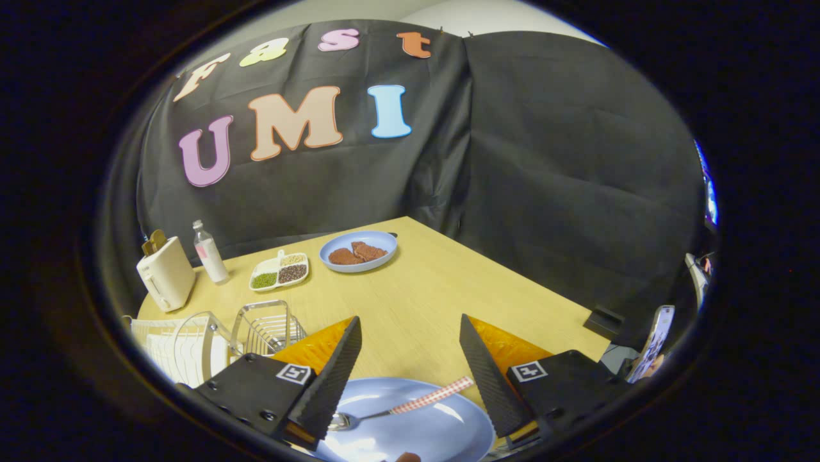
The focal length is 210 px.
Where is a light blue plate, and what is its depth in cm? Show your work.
Position in the image: (380, 239)
Opposite edges: (320, 259), (396, 244)
Size in the image = √((396 − 320)² + (259 − 244)²) = 77 px
Physical size ≈ 21.9 cm
Distance from the camera = focal length × physical size / size in the image = 210 × 21.9 / 77 = 59.7 cm
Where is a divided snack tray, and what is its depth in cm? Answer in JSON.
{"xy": [271, 265], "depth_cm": 48.6}
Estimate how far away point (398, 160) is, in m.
0.853
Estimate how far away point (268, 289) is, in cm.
38.9
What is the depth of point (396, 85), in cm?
67.4
